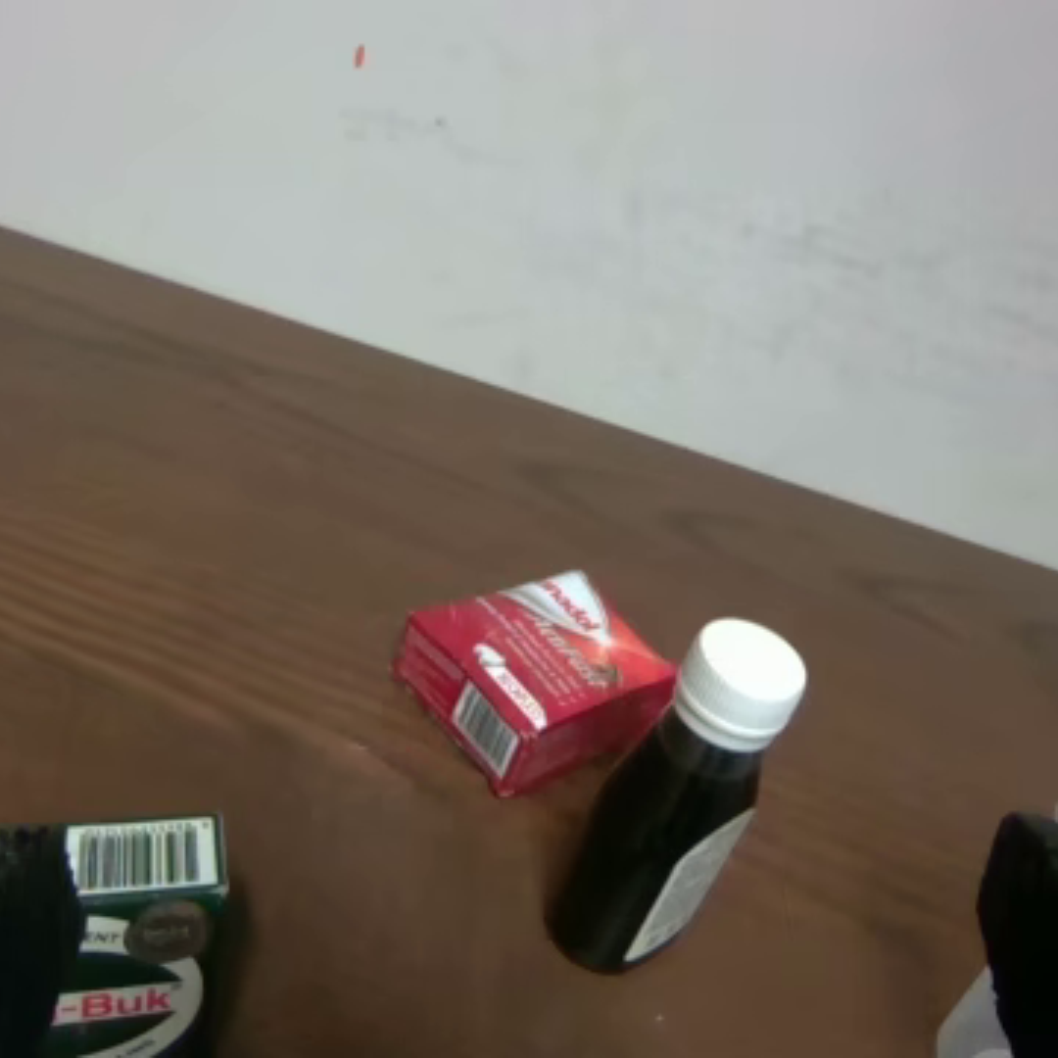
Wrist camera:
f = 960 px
Input: Set the gripper width for the bottle: how wide is it? A rough figure will do.
Output: 4 cm
Input: How much is the width of the white cap?
[1] 6 cm
[2] 14 cm
[3] 1 cm
[4] 3 cm
Output: 4
Input: distance the white cap at (745, 674) and the bottle at (671, 809)
A rough figure will do.
Output: 4 cm
